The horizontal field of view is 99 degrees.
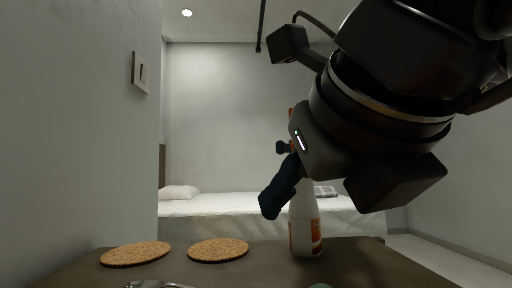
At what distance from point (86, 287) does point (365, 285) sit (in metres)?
0.323

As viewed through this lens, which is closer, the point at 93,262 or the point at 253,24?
the point at 93,262

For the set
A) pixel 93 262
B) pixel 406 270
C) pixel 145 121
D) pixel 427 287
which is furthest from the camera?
pixel 145 121

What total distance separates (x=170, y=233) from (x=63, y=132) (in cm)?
135.3

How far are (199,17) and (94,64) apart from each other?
2475mm

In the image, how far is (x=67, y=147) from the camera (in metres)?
0.344

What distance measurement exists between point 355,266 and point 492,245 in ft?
8.438

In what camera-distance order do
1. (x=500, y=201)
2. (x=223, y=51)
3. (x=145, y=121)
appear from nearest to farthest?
(x=145, y=121), (x=500, y=201), (x=223, y=51)

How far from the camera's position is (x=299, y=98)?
2.966m

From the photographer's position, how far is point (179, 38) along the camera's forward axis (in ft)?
9.483

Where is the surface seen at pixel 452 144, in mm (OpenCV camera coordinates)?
(1989, 5, 2236)

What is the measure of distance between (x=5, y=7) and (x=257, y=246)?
1.521 ft

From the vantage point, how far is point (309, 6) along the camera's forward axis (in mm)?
2371

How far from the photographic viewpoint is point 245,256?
33.9 centimetres

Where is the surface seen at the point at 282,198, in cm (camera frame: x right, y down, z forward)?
(2.0, 4.2, 16.9)

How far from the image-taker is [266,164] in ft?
9.345

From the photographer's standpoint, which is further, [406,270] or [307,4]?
[307,4]

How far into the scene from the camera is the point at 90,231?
39.2 centimetres

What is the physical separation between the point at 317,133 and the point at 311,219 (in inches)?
9.61

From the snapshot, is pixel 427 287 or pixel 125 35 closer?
pixel 427 287

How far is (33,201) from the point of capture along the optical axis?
28.7 centimetres

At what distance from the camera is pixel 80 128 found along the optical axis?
37.2 cm

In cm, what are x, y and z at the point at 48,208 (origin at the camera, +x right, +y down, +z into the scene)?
(-29.0, 9.0, 30.9)
